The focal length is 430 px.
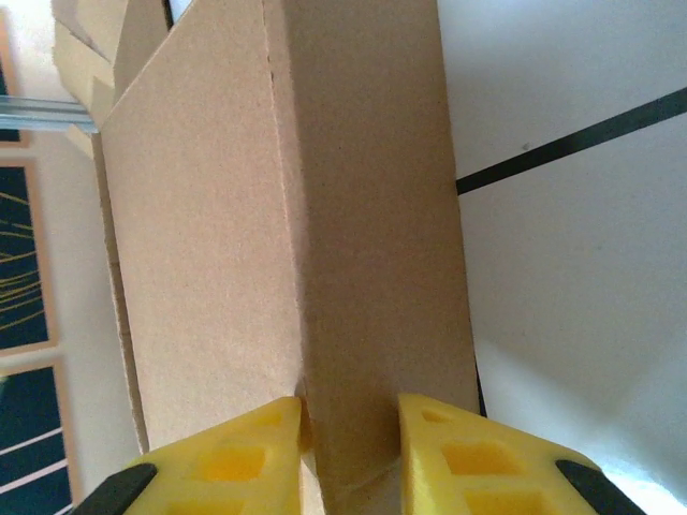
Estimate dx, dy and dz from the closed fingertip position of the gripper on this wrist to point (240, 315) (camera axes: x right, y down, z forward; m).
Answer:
(-0.028, -0.021, 0.013)

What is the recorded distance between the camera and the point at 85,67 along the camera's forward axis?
514 mm

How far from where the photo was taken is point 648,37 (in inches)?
2.89

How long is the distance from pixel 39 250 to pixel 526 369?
0.845m

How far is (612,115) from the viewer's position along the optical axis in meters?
0.080

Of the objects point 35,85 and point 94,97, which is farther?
point 35,85

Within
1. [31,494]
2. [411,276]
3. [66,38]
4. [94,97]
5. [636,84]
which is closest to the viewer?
[636,84]

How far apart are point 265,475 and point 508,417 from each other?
7.1cm

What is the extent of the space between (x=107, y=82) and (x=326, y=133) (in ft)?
1.736

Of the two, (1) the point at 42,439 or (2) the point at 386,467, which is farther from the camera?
(1) the point at 42,439

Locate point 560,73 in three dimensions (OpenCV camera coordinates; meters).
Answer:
(0.045, -0.039, 0.086)

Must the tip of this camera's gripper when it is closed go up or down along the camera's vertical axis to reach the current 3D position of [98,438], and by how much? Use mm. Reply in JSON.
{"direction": "down", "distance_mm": 271}

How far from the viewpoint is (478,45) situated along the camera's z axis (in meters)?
0.101

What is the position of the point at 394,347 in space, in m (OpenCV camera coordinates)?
(0.011, 0.018, 0.092)

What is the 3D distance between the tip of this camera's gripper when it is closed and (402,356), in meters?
0.017

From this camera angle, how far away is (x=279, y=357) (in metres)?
0.093

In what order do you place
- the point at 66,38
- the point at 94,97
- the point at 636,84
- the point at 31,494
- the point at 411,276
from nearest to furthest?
the point at 636,84 → the point at 411,276 → the point at 66,38 → the point at 94,97 → the point at 31,494

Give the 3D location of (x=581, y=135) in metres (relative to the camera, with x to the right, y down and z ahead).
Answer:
(0.048, -0.025, 0.085)

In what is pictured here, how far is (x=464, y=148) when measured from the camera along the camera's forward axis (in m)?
0.108

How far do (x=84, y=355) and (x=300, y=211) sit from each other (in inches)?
31.87

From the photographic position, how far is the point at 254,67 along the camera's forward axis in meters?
0.087

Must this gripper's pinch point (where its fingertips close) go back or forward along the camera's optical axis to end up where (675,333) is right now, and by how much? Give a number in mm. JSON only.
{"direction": "back", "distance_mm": 17}

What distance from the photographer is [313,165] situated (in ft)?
0.264

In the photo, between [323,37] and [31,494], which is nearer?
[323,37]

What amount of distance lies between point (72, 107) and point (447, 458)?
0.915m

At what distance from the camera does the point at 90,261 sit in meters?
0.761

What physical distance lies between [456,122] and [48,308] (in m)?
0.818
